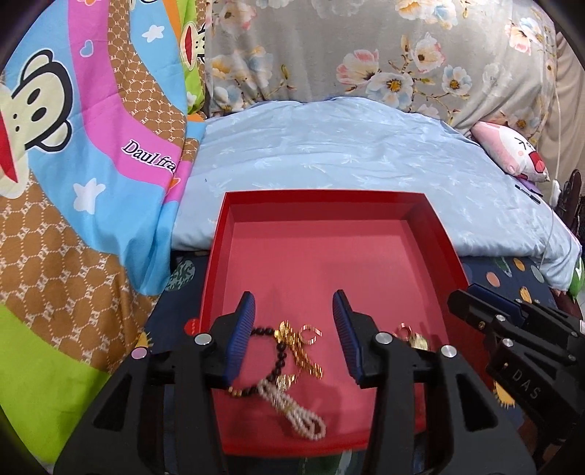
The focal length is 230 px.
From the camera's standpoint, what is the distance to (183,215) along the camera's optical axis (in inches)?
11.27

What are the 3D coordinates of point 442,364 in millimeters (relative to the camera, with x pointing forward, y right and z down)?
(56, 51, 44)

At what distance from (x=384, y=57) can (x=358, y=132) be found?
0.446 meters

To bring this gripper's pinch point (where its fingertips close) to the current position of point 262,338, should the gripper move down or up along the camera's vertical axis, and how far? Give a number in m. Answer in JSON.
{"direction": "down", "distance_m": 0.055}

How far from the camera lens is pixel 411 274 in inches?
8.95

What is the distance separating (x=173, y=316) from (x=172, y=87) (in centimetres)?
51.2

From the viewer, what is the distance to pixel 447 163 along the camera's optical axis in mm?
503

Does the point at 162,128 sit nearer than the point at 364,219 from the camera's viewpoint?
No

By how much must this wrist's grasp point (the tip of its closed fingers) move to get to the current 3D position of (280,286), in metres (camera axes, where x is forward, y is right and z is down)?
(0.089, -0.012, 0.014)

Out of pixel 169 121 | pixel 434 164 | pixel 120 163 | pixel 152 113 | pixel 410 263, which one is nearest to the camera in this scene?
pixel 410 263

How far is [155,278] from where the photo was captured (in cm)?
24.2

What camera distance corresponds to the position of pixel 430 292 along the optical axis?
8.38 inches

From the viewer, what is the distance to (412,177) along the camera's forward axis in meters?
0.396

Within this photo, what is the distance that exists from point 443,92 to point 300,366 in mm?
1142

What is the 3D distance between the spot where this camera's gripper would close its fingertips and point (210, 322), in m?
0.083

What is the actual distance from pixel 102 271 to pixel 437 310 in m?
0.386

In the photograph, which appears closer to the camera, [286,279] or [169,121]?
[286,279]

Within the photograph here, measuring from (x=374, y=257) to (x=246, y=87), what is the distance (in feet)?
3.004

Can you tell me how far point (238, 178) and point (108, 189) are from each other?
21.2 centimetres

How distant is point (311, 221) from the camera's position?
271 mm

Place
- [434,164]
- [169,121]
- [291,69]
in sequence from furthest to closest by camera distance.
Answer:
[291,69] > [434,164] > [169,121]

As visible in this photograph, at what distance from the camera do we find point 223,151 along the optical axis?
456 mm

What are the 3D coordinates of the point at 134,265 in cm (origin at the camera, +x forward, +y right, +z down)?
(21.3, -18.4, 3.2)

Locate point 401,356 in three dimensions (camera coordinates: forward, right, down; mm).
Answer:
(62, 37, 41)

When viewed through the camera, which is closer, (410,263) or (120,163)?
(410,263)

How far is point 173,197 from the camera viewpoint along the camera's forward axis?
29.5cm

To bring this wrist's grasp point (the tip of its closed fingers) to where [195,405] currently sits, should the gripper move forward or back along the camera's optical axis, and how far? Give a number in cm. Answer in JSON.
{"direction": "back", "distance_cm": 8.6}
